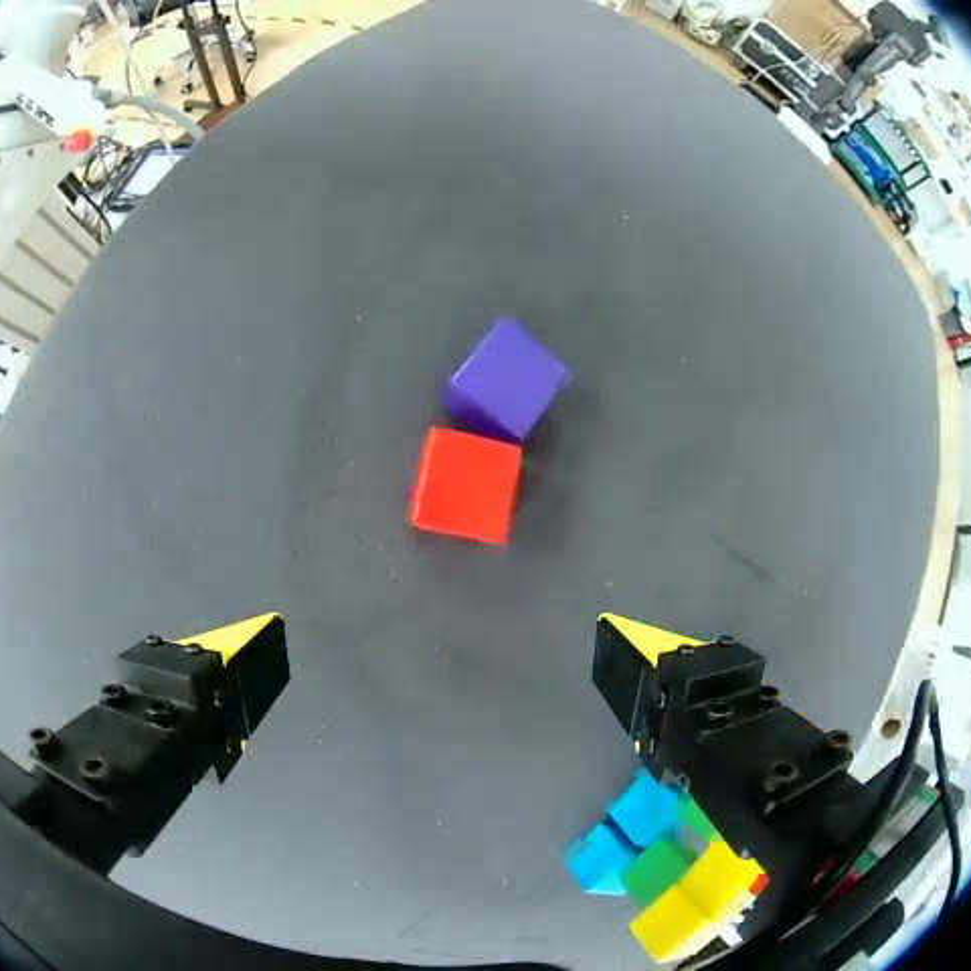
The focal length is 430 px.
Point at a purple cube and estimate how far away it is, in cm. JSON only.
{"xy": [506, 375], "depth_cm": 13.0}
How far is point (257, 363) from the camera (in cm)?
15.0
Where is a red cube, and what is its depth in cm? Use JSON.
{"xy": [464, 482], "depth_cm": 12.7}
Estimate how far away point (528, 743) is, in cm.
14.9
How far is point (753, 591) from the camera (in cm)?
16.8
